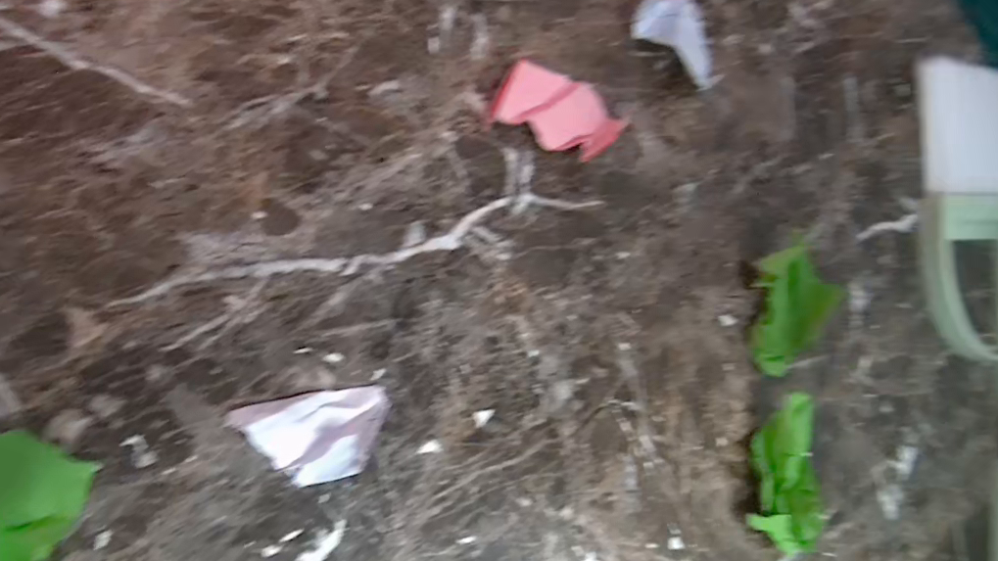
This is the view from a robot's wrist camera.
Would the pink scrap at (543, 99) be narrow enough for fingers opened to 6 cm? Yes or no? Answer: Yes.
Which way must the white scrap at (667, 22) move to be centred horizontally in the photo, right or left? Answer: Left.
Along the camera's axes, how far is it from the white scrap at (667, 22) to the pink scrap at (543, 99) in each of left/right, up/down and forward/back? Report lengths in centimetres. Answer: 7.0 cm left, then 4.8 cm down, then 2.3 cm back.
